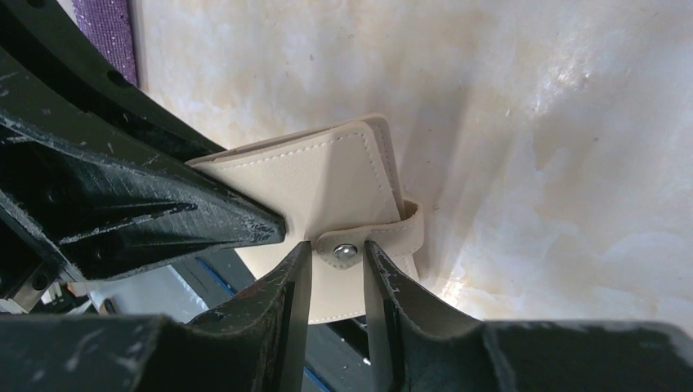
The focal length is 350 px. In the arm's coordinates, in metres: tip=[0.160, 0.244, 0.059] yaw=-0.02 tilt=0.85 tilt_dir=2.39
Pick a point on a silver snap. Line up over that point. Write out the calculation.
Silver snap: at (345, 252)
Going straight down, the gripper lands at: (337, 247)
Offset right in the image ≈ 0.007 m
Offset up in the image ≈ 0.001 m
Image right, in the arm's axes = (cos(yaw), sin(yaw)) = (cos(-0.02), sin(-0.02)) = (1.000, -0.020)
Image up, in the arm's axes = (-sin(yaw), cos(yaw)) = (0.020, 1.000)
Move = offset right * image right + offset up * image up = 0.007 * (1.000, -0.020) + 0.001 * (0.020, 1.000) = (0.007, 0.001) m
Target = tip + move = (0.160, 0.244) + (0.007, 0.001) = (0.167, 0.245) m
Distance to move = sqrt(0.007^2 + 0.001^2) = 0.007 m
Lined up already (within 0.02 m)? 0.007 < 0.02, so yes
